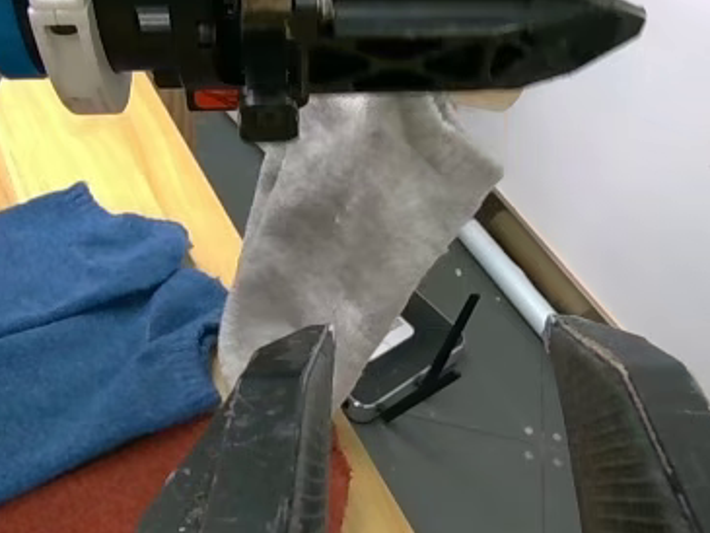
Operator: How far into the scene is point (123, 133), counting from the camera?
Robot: Maybe 18.3 in.
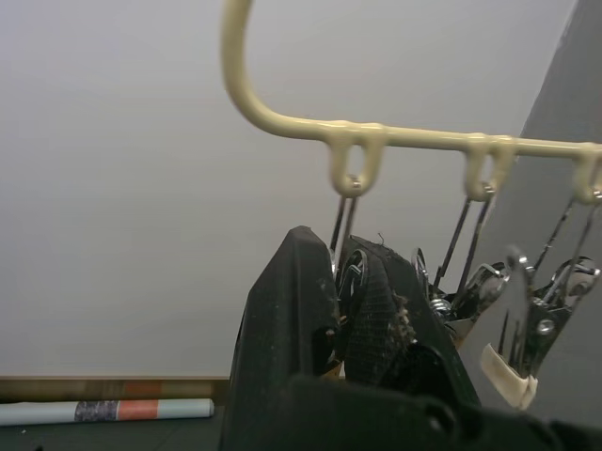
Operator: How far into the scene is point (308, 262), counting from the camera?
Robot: Maybe 3.0 in.
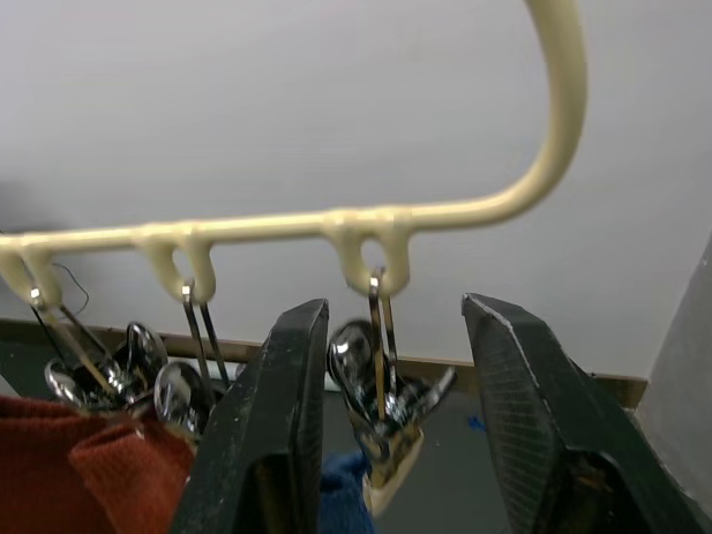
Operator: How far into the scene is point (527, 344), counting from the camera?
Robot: Maybe 2.9 in.
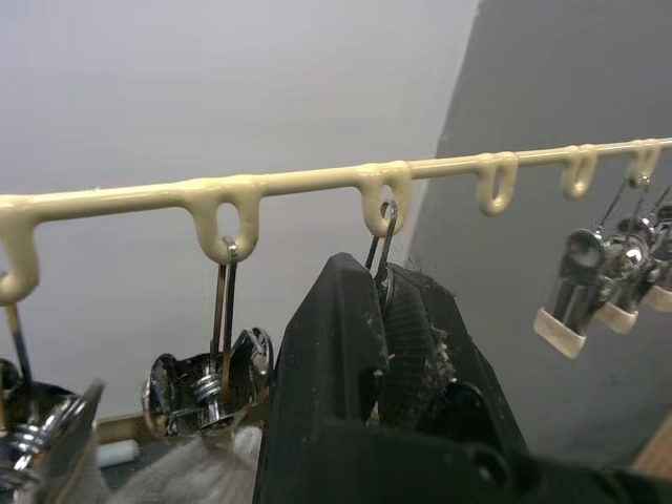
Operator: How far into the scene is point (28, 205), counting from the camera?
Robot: Maybe 3.4 in.
